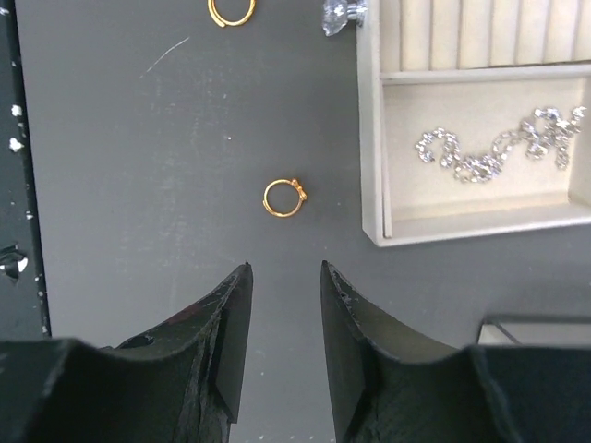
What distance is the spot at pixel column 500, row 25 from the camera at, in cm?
Around 17.6 cm.
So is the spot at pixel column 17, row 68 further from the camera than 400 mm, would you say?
No
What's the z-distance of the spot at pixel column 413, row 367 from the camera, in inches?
Its depth is about 1.6 in.
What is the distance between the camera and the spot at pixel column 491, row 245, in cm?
About 22.8 cm.
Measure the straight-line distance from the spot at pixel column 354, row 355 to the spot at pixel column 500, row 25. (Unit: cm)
Looks like 18.5 cm.
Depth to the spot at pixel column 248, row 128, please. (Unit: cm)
Maybe 19.4 cm.
